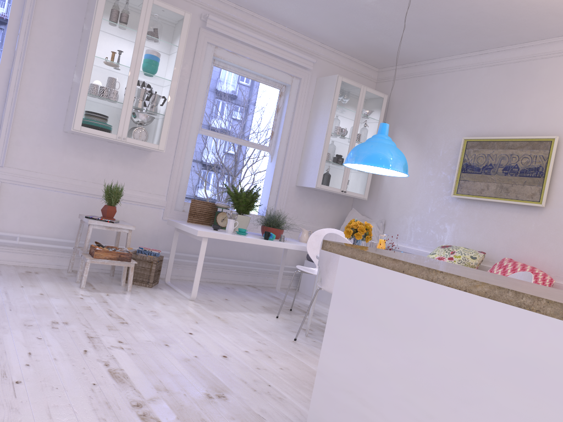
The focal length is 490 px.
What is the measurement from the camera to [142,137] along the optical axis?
439 centimetres

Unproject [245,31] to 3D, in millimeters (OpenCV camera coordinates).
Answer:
(-378, -1885, 5120)

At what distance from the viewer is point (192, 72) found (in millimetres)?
4967

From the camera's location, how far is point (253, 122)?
561 centimetres

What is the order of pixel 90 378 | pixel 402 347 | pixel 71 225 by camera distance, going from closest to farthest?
pixel 402 347 < pixel 90 378 < pixel 71 225

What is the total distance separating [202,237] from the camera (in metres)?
4.20

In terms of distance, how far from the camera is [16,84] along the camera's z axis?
13.5 feet

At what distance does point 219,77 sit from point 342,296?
387cm

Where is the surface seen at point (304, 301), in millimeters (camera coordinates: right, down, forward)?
(250, 975, 5224)

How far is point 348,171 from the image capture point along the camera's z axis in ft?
18.9

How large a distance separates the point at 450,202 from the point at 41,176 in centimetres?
400

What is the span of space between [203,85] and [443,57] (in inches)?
105

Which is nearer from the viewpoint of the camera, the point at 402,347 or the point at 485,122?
the point at 402,347

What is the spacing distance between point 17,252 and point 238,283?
2234 millimetres

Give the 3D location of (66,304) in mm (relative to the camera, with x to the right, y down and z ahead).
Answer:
(-1489, 645, 3372)

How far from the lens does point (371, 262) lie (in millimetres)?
1918

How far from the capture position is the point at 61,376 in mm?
2211

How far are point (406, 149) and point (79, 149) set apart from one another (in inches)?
141

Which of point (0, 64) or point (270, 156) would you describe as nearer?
point (0, 64)

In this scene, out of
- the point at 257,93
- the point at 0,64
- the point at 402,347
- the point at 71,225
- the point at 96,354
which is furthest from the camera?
the point at 257,93

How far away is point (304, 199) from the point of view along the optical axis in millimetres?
5948

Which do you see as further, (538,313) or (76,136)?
(76,136)

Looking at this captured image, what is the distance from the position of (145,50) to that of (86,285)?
82.5 inches
